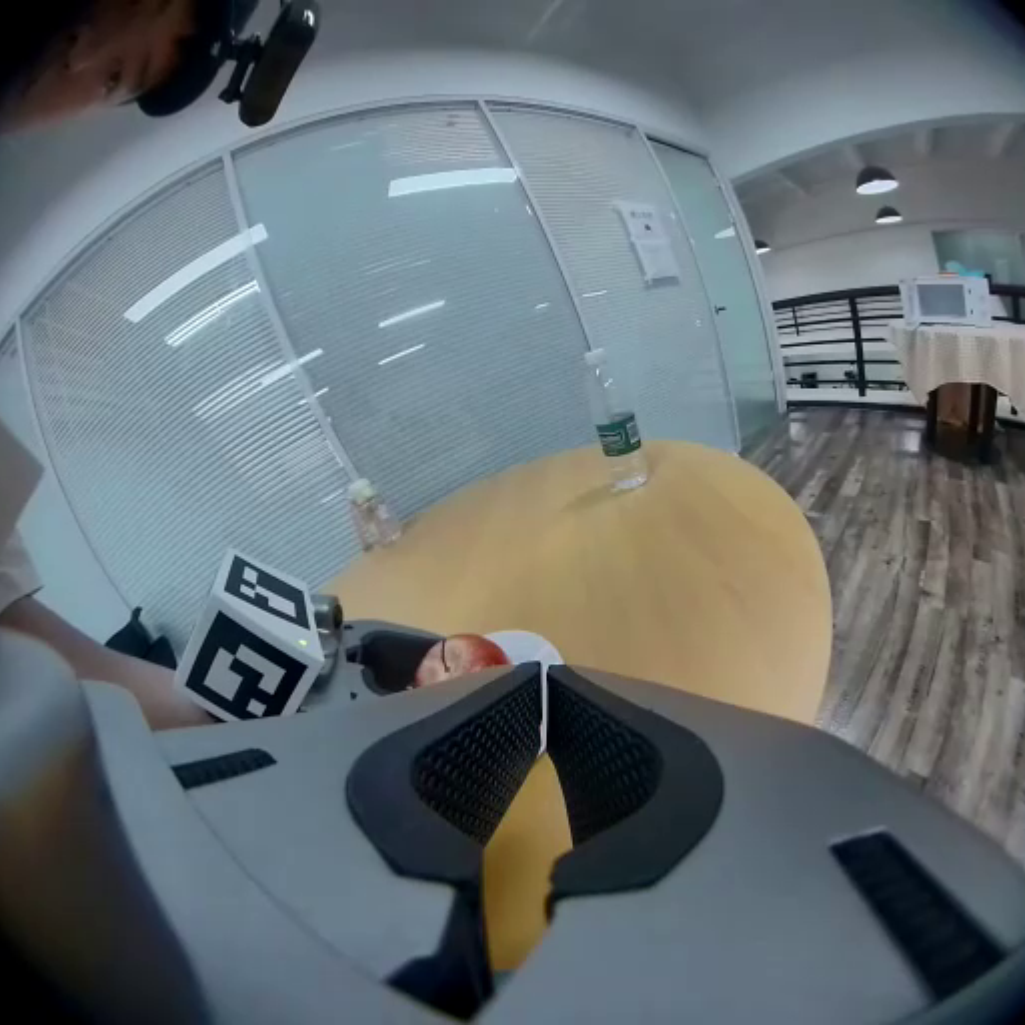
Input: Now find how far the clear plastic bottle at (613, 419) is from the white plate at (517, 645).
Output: 346 mm.
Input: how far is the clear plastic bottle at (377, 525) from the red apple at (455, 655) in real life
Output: 665 mm.
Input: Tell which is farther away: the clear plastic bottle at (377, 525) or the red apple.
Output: The clear plastic bottle.
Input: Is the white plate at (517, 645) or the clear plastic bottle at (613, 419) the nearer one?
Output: The white plate.
